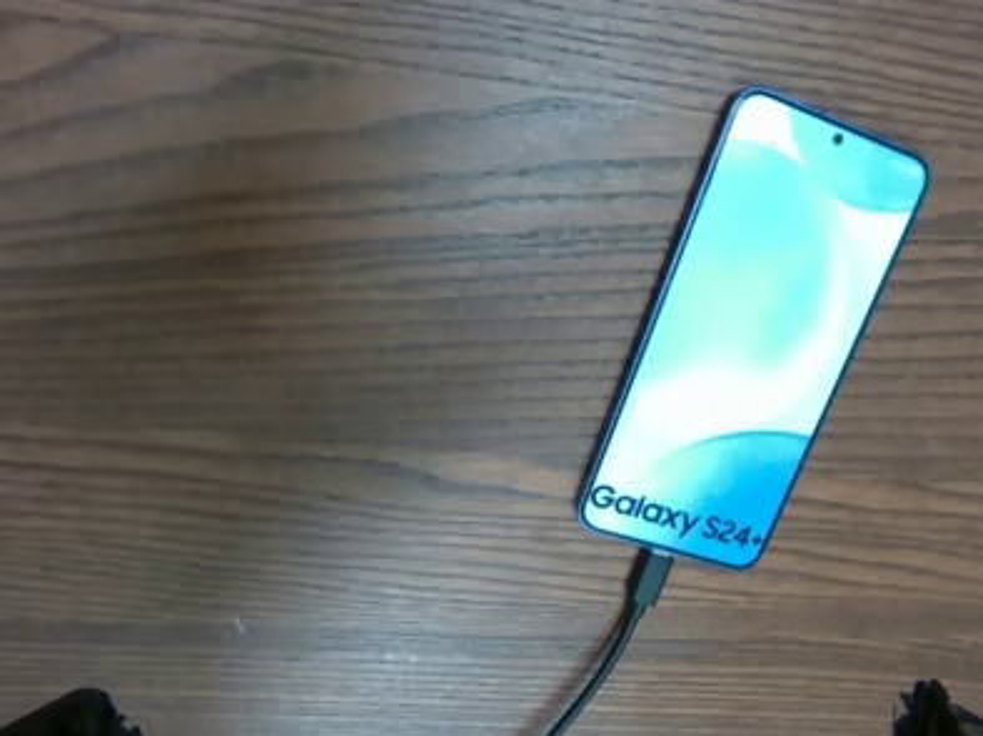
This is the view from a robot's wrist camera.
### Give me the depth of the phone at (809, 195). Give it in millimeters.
Looks like 274mm.

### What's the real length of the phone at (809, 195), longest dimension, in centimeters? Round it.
Looks like 16cm.

